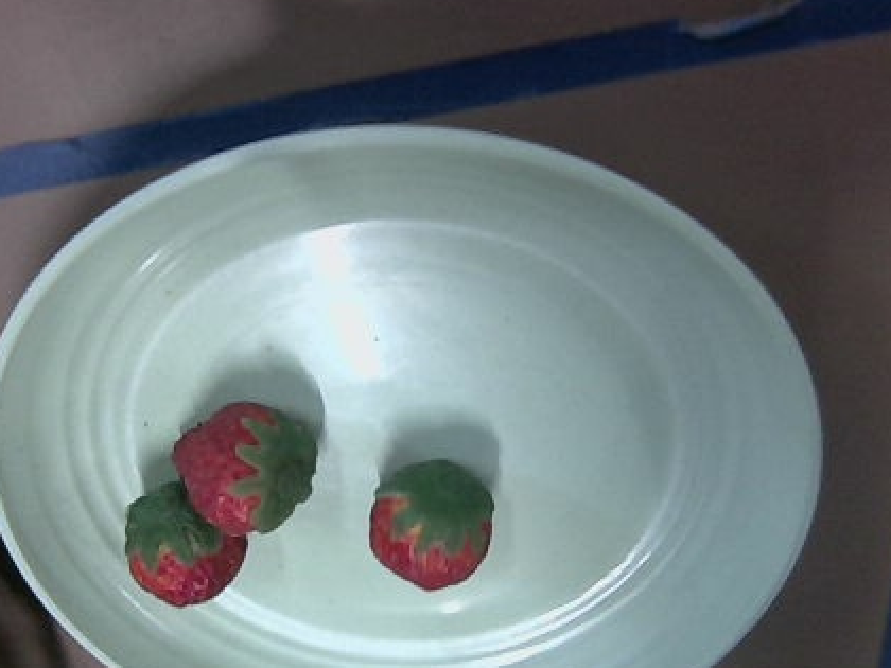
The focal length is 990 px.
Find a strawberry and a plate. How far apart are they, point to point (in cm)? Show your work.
Strawberry: pixel (247, 461), depth: about 22.4 cm
Plate: pixel (478, 300), depth: about 21.7 cm
Difference in the image plane: about 6.3 cm
Depth difference = 22.4 - 21.7 = 0.7 cm
Straight-line distance = sqrt(difference in the image plane^2 + depth difference^2) = sqrt(6.3^2 + 0.7^2) = 6.3 cm
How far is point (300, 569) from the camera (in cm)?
27.8
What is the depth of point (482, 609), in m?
0.28
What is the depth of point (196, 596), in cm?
25.1
